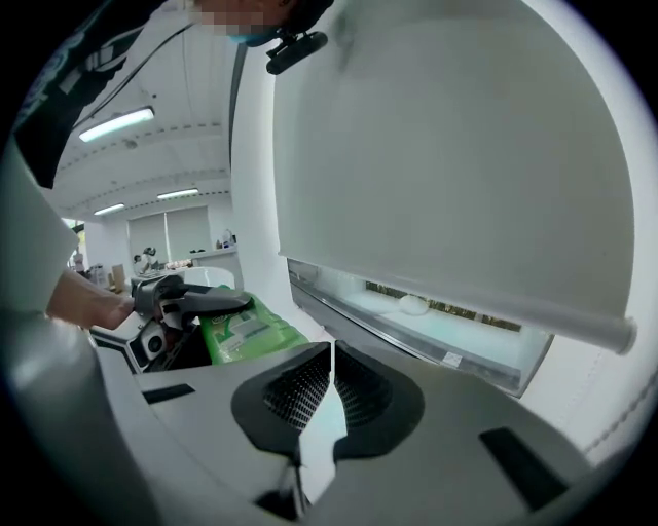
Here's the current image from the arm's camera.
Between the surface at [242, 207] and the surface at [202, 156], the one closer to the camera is the surface at [242, 207].
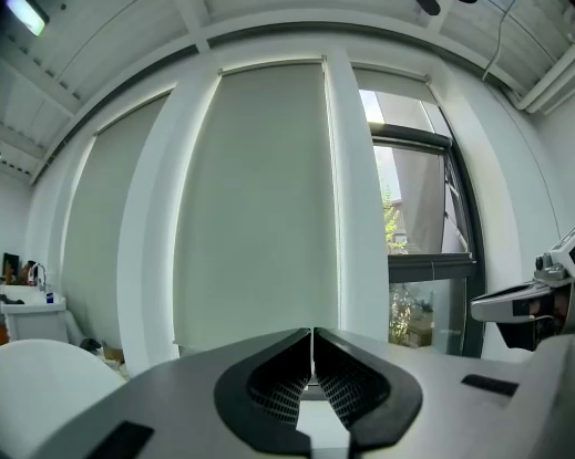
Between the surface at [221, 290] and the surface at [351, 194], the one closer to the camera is the surface at [351, 194].
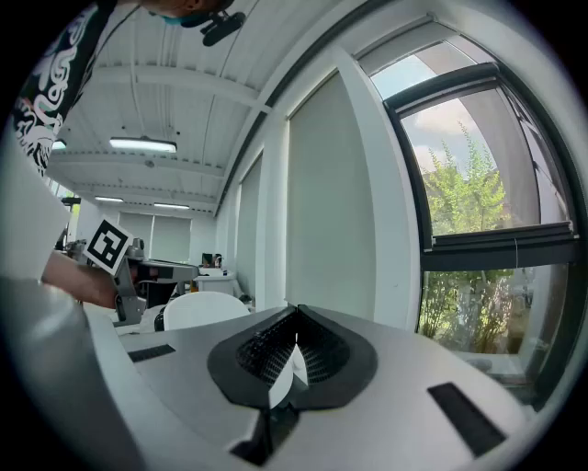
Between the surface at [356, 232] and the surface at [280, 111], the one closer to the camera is the surface at [356, 232].
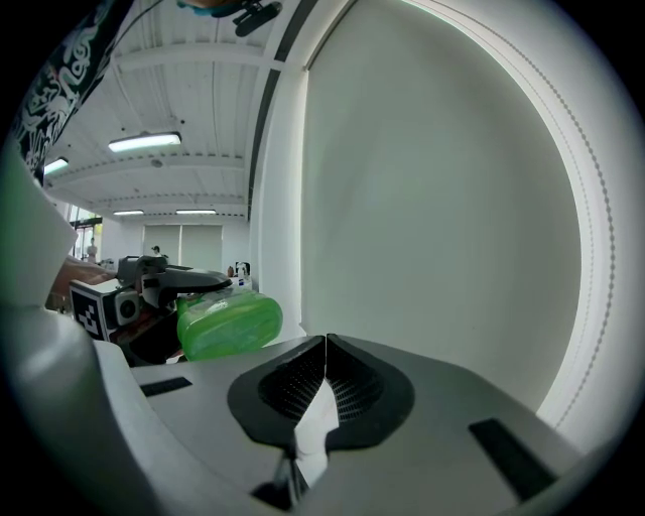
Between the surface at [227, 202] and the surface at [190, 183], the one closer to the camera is the surface at [190, 183].
